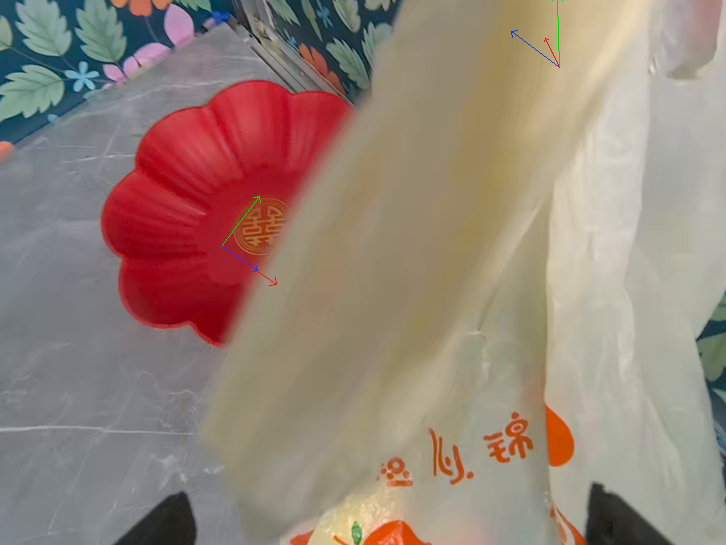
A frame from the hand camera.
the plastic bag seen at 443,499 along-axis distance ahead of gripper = 10 centimetres
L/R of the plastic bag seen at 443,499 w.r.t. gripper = right
